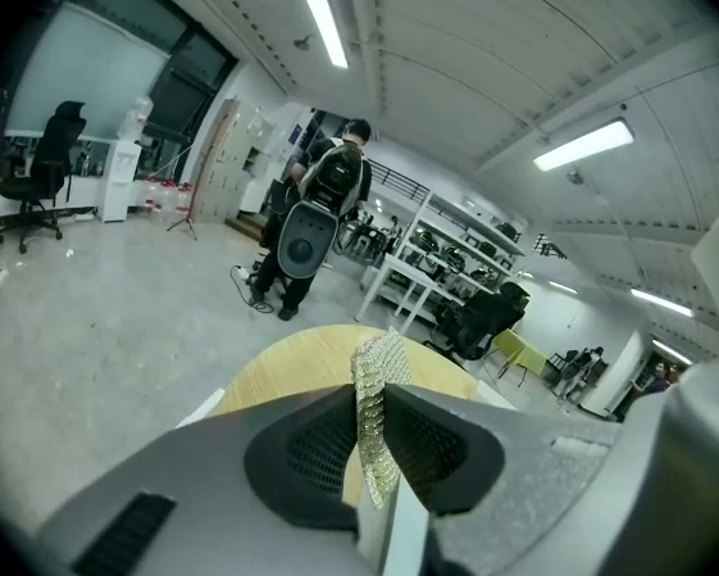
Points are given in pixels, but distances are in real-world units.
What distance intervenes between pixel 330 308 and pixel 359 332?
1.79 m

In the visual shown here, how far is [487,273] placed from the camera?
2888mm

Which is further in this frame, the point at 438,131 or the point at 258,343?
the point at 438,131

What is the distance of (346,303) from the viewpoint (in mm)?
2485

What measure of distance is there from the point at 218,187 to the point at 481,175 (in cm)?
438.9

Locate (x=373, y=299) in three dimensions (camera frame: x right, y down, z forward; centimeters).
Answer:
(22.4, 18.6, 309.1)

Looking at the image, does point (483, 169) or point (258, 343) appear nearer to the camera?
point (258, 343)

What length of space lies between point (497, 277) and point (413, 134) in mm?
3038

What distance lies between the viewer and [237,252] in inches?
90.82

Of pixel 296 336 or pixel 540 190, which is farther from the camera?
pixel 540 190

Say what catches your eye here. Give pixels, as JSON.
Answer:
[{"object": "cloth", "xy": [374, 398]}]

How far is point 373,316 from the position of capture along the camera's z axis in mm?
2534

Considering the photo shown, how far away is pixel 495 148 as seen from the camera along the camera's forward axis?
6.890ft

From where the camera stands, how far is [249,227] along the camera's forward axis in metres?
3.05

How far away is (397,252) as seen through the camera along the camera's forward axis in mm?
2763

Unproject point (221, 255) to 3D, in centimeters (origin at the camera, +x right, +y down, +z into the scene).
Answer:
(-161.8, -37.1, 201.0)

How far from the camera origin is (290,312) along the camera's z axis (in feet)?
5.42

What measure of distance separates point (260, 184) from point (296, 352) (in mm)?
4055
